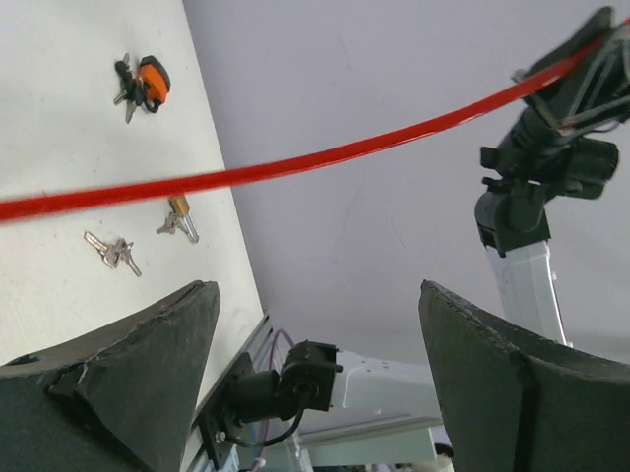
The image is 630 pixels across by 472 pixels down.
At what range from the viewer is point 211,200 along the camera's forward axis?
0.63 metres

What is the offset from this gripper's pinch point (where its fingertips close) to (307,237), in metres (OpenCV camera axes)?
(-0.017, -0.023, 0.658)

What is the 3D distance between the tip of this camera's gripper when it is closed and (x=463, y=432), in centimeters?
7.0

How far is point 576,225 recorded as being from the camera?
76.1 cm

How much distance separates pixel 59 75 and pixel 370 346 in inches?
27.75

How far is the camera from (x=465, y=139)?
2.514 feet

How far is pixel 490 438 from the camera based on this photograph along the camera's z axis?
85 mm

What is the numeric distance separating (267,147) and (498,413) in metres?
0.76

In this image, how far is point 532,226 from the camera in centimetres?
43.6

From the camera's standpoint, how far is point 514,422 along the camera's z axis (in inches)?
2.92

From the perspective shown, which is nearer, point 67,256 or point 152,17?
point 67,256

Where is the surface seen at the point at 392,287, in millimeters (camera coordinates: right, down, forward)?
(160, 100, 807)

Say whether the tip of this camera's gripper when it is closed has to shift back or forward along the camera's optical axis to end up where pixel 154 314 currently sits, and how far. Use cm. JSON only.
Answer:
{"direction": "back", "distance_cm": 4.7}

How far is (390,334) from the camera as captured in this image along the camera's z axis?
0.82 m

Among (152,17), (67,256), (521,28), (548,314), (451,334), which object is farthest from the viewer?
(521,28)

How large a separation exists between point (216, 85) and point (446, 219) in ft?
1.79

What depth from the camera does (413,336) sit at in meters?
0.81

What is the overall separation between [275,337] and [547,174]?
589 mm

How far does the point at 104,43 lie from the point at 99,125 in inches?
4.41

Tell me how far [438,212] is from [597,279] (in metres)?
0.34

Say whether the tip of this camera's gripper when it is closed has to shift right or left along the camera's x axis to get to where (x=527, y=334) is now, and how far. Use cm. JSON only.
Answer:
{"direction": "right", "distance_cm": 5.0}

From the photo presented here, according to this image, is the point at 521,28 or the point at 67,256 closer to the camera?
the point at 67,256

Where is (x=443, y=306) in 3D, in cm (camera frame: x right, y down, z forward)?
(3.9, 2.0, 11.7)

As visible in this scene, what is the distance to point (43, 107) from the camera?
0.972 ft

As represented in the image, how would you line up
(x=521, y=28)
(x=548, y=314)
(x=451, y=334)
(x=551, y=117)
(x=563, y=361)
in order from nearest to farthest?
(x=563, y=361)
(x=451, y=334)
(x=551, y=117)
(x=548, y=314)
(x=521, y=28)

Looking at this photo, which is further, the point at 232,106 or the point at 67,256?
the point at 232,106

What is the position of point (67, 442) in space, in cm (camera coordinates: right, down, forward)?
(-4.2, 3.5, 6.5)
